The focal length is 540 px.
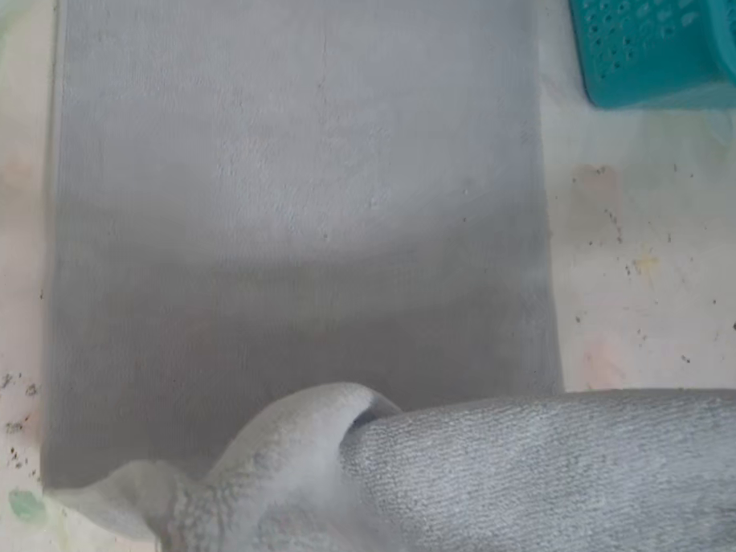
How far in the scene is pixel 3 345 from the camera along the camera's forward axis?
24.2 centimetres

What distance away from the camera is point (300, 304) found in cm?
33.6

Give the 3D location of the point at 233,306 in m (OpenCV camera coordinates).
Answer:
(-0.079, 0.016, 0.313)

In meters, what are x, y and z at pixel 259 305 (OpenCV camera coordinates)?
(-0.065, 0.016, 0.323)

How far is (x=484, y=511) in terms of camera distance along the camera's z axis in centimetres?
20.6

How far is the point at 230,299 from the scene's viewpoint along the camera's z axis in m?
0.313

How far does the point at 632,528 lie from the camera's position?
0.226 metres

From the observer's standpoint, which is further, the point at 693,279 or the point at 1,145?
the point at 693,279

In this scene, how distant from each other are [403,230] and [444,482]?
204 mm

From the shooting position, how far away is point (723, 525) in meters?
0.239

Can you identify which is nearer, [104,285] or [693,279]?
[104,285]

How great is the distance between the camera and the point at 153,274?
29.0cm

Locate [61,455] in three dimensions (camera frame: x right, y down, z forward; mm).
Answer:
(-159, 89, 252)

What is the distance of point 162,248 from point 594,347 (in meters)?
0.319

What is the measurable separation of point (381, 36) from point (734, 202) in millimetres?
329

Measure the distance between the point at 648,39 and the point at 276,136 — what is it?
248 mm

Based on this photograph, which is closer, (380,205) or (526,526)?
(526,526)

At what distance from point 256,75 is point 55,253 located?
16.4cm

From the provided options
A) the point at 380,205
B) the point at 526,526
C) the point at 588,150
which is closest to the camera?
the point at 526,526

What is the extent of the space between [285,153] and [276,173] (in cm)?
1.4

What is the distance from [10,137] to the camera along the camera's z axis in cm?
25.7

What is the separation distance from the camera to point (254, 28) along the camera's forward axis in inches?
13.58

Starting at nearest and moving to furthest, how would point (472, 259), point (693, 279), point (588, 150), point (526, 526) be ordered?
point (526, 526) → point (472, 259) → point (588, 150) → point (693, 279)
